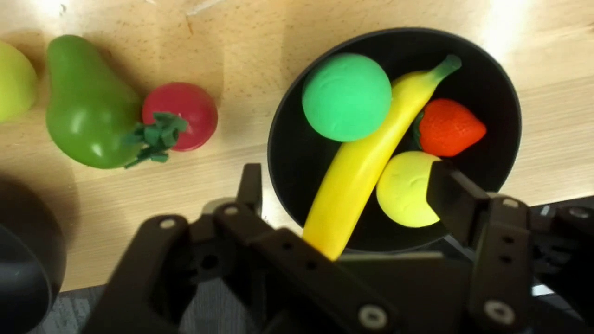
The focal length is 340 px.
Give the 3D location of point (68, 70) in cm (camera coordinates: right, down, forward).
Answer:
(-15.3, -6.6, 22.7)

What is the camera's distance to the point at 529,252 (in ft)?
0.280

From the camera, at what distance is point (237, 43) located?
10.20 inches

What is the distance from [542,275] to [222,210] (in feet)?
0.355

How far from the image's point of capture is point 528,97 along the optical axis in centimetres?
28.1

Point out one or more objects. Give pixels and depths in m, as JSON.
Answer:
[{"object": "round black bowl", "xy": [297, 162], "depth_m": 0.279}, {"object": "red radish", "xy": [194, 111], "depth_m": 0.233}, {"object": "long yellow banana", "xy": [366, 167], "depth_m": 0.248}, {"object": "matte green ball", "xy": [346, 97], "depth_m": 0.210}, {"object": "yellow ball", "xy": [406, 190], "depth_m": 0.249}]

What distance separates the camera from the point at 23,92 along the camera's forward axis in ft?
0.782

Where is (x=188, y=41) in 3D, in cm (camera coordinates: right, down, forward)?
(-8.3, -9.6, 25.8)

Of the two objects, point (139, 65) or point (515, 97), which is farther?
point (139, 65)

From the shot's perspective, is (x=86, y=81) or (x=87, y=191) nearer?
(x=86, y=81)

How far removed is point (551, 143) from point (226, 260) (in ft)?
1.035

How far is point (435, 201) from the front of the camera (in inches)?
6.22

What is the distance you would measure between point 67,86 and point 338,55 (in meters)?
0.178

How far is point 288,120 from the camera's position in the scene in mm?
247

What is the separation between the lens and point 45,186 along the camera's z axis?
1.033ft

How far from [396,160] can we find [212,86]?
15.7cm

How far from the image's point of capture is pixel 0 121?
23.9 centimetres

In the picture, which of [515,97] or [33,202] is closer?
[515,97]
